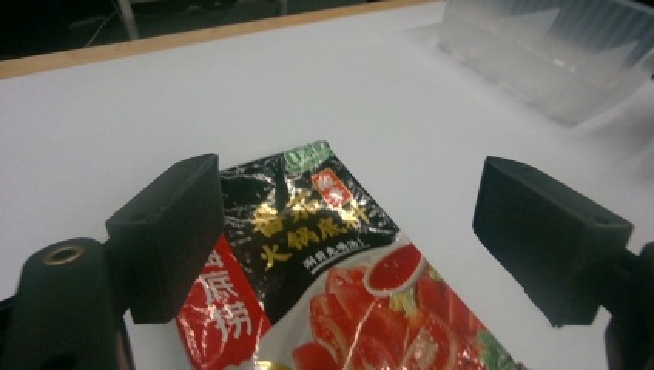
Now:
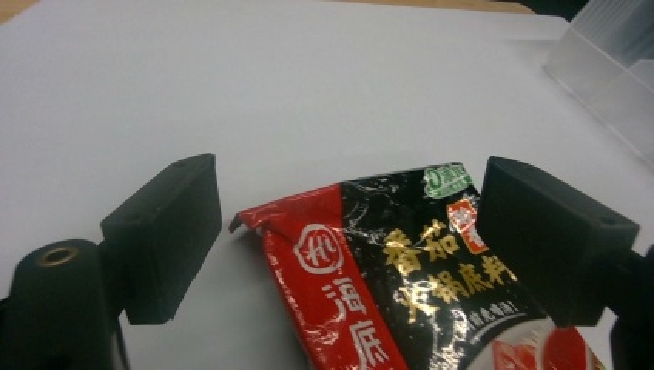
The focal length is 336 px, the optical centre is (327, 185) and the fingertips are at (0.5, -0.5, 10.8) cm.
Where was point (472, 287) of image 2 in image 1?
[326, 234]
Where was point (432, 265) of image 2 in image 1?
[294, 225]
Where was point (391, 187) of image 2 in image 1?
[252, 171]
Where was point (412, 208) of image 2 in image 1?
[276, 185]
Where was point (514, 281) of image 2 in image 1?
[367, 223]
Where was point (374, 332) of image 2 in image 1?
[227, 279]
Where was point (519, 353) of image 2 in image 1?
[350, 273]
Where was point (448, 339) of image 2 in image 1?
[293, 274]
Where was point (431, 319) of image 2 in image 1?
[283, 264]
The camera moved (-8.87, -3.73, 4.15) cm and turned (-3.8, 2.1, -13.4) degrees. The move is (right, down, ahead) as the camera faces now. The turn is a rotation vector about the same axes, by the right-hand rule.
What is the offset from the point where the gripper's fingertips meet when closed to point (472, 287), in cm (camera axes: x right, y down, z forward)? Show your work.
Same point in image 1: (326, 234)
Lens distortion: small
Corrected for the turn = (326, 234) rotated by (3.8, -2.1, 13.4) degrees = (305, 209)
Disparity in x = 305 - 472 = -167 px
Pixels from centre = 305 - 327 = -22 px
Depth = (focal length × move right - pixels from centre × move ahead) / disparity = (336 × (-8.87) - (-22) × 4.15) / (-167) = (-2980.32 - (-91.3)) / (-167) = -2889.02 / (-167) = 17.3 cm
Right of the camera = (x - centre x) × depth / focal length = (472 - 327) × 17.3 / 336 = 7.5 cm
Down from the camera = (y - centre y) × depth / focal length = (287 - 185) × 17.3 / 336 = 5.3 cm
From the fingertips = (right, down, depth) - fingertips = (7.5, 5.3, 17.3) - (0.5, -0.5, 10.8) = (7.0, 5.8, 6.5) cm
Between the fingers? no
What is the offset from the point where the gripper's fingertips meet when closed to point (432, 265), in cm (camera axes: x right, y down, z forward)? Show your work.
Same point in image 1: (294, 225)
Lens distortion: small
Corrected for the turn = (294, 225) rotated by (3.8, -2.1, 13.4) degrees = (276, 193)
Disparity in x = 276 - 432 = -156 px
Pixels from centre = 276 - 327 = -51 px
Depth = (focal length × move right - pixels from centre × move ahead) / disparity = (336 × (-8.87) - (-51) × 4.15) / (-156) = (-2980.32 - (-211.65)) / (-156) = -2768.67 / (-156) = 17.7 cm
Right of the camera = (x - centre x) × depth / focal length = (432 - 327) × 17.7 / 336 = 5.5 cm
Down from the camera = (y - centre y) × depth / focal length = (265 - 185) × 17.7 / 336 = 4.2 cm
From the fingertips = (right, down, depth) - fingertips = (5.5, 4.2, 17.7) - (0.5, -0.5, 10.8) = (5.0, 4.7, 6.9) cm
Between the fingers? no
